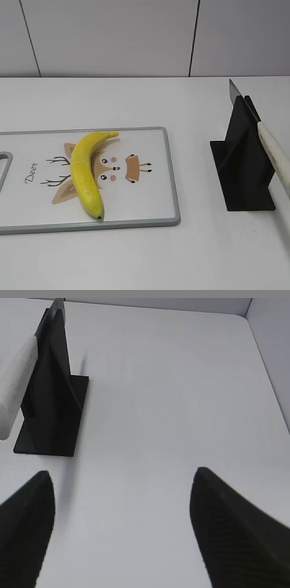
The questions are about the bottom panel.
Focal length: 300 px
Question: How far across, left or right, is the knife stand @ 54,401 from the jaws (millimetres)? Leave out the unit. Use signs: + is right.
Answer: -88

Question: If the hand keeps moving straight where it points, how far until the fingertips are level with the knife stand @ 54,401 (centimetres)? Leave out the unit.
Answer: 27.8

